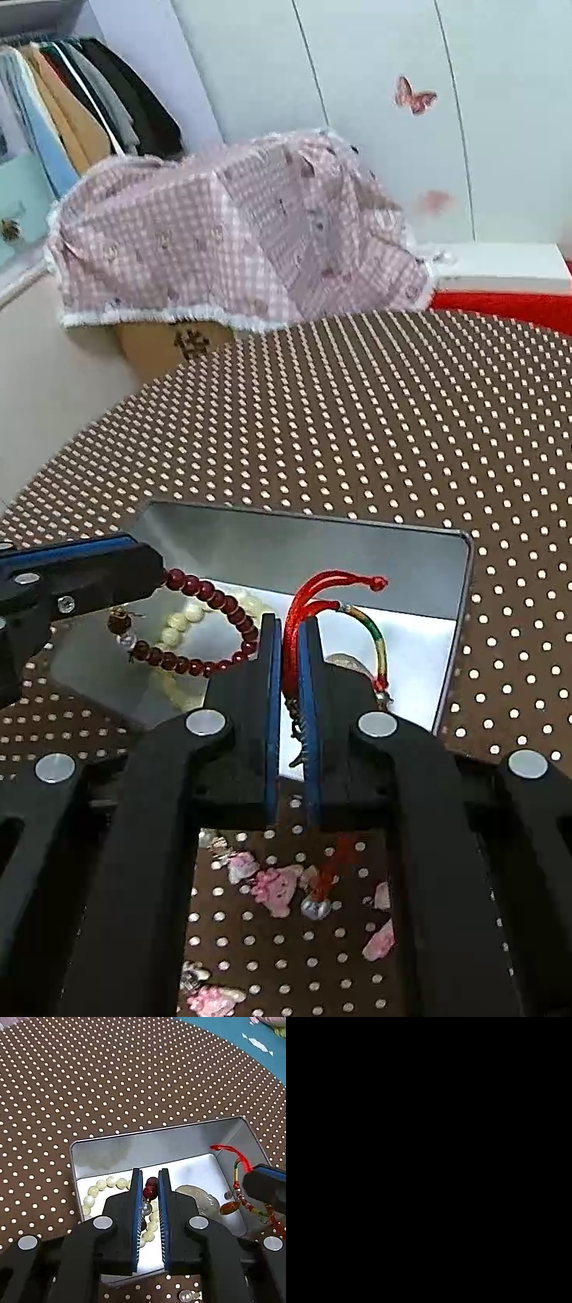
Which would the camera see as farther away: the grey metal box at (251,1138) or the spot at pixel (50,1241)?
the grey metal box at (251,1138)
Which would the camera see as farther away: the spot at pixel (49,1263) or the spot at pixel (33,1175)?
the spot at pixel (33,1175)
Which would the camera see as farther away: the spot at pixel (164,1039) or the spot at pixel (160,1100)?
the spot at pixel (164,1039)
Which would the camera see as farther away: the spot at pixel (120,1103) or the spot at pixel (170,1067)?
the spot at pixel (170,1067)
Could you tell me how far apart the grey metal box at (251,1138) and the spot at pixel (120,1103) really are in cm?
approx. 14.4 cm
